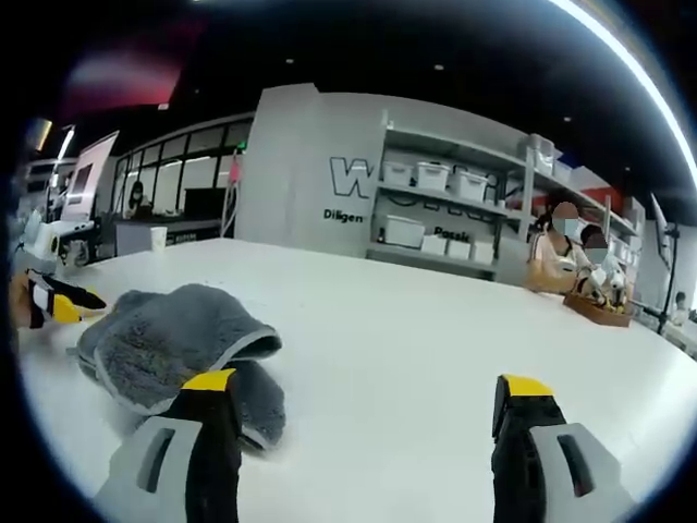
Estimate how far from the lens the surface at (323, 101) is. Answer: 2292 mm
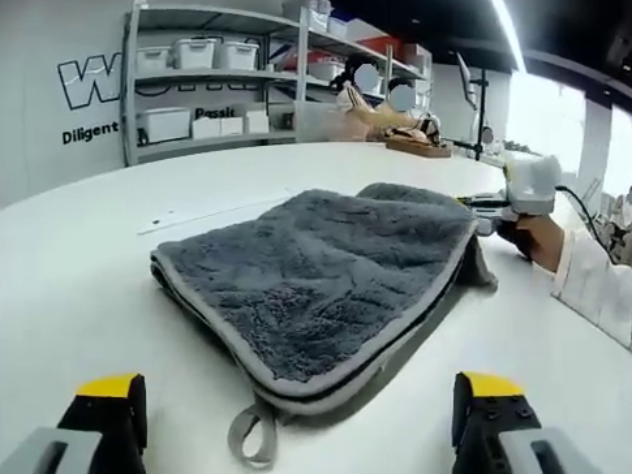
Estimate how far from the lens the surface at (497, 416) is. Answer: 61 mm
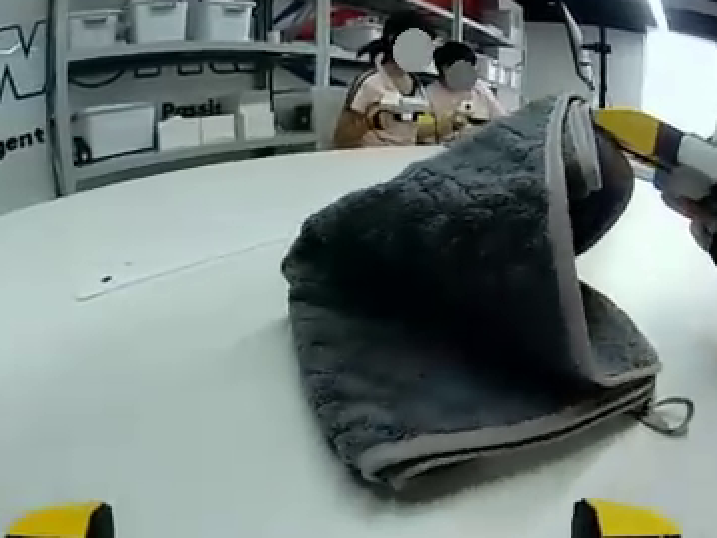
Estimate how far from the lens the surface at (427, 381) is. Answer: 179 mm
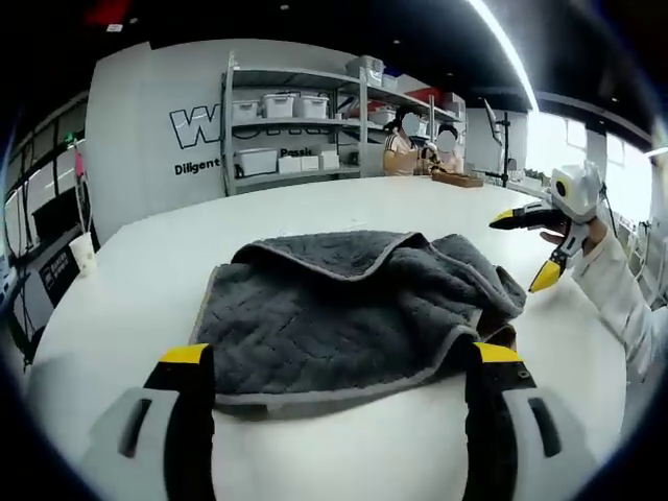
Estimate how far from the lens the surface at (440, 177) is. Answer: 1235 mm
